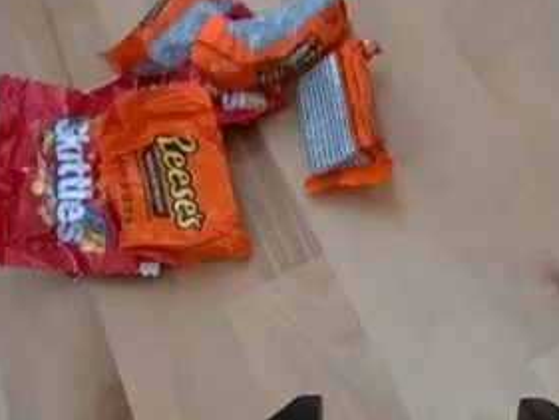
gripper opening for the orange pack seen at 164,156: 48 mm.
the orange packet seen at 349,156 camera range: 252 mm.
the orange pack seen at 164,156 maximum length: 72 mm.
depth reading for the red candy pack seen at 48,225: 256 mm.
